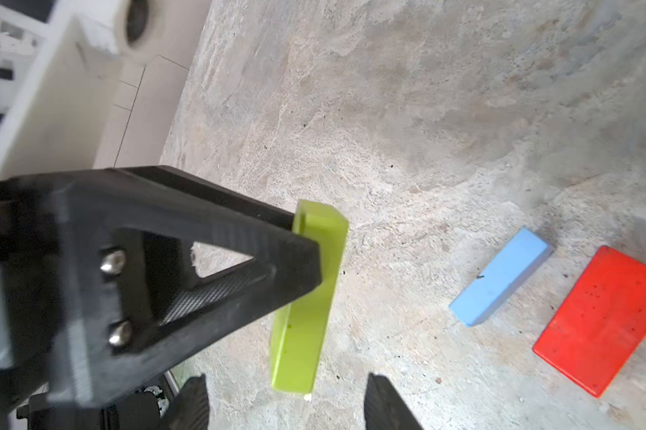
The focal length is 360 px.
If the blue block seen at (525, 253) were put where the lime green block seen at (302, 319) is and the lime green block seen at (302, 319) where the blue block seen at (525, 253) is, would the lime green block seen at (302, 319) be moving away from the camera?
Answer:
Yes.
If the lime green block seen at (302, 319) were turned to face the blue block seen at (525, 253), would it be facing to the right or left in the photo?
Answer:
Right.
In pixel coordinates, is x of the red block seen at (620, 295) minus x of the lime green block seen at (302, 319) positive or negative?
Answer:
Positive.
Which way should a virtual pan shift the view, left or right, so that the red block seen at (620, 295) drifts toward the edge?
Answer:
Left.
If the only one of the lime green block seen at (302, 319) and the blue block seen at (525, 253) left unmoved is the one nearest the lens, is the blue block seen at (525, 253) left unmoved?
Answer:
No.
